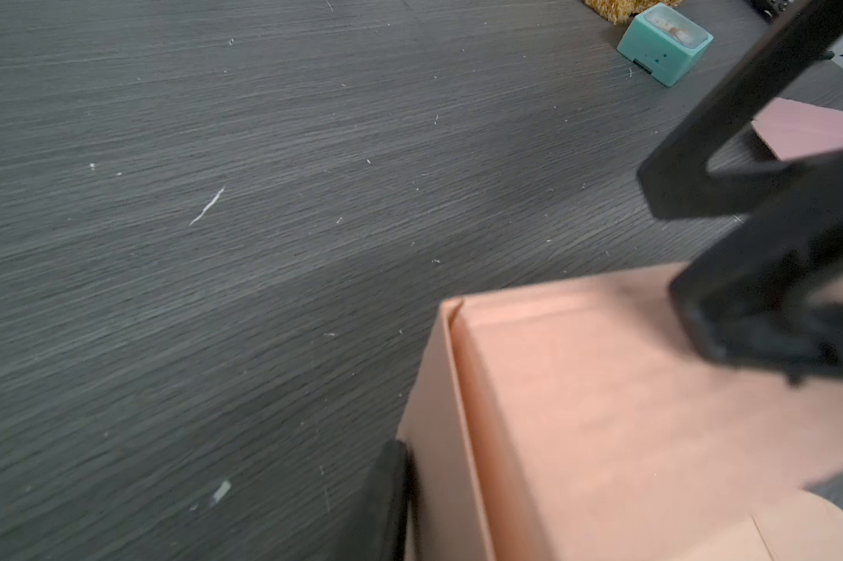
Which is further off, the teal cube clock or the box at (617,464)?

teal cube clock

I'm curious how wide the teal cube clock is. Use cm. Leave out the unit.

6.3

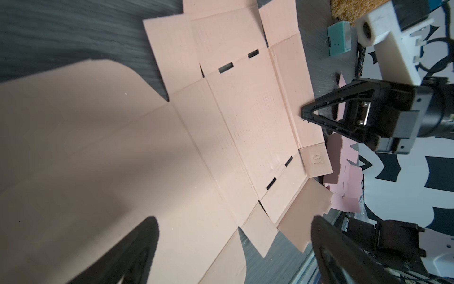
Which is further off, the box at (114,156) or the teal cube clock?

teal cube clock

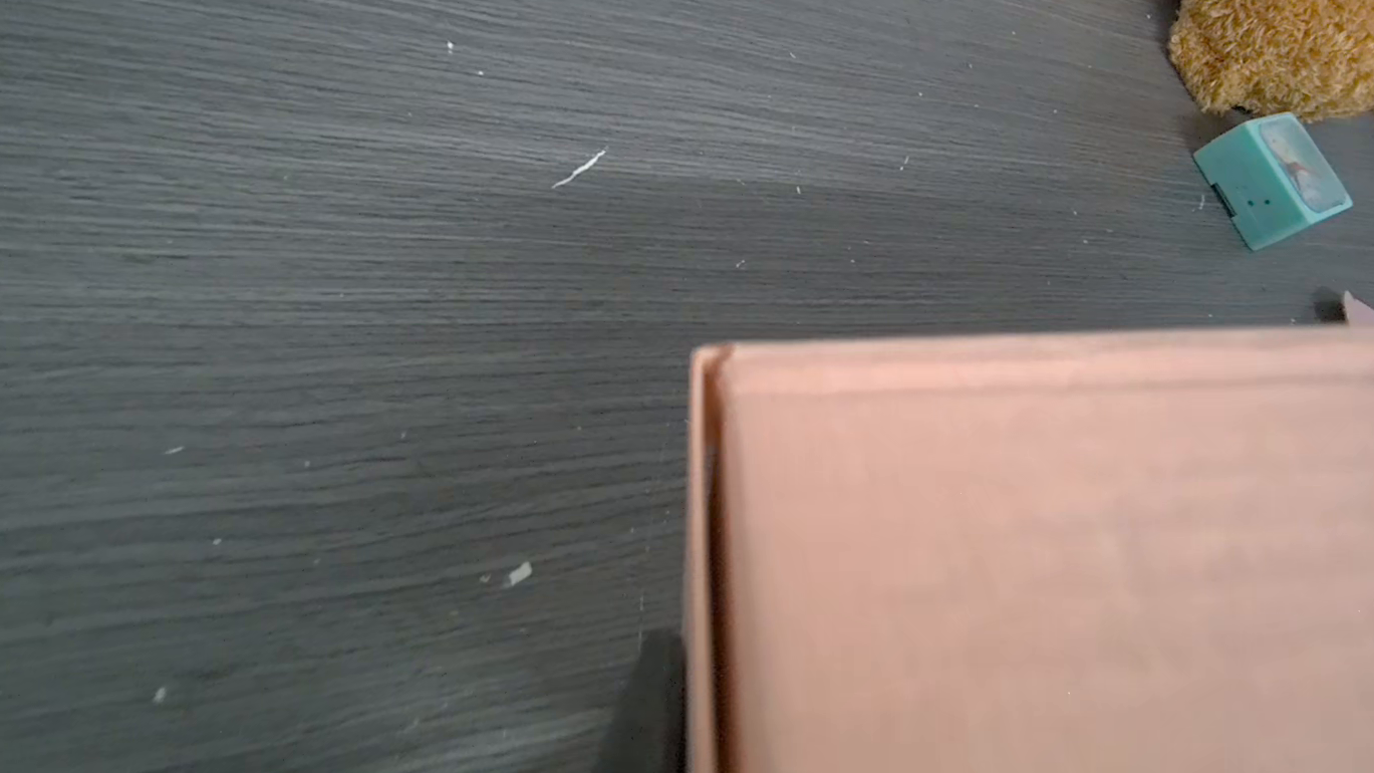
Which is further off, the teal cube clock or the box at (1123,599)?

teal cube clock

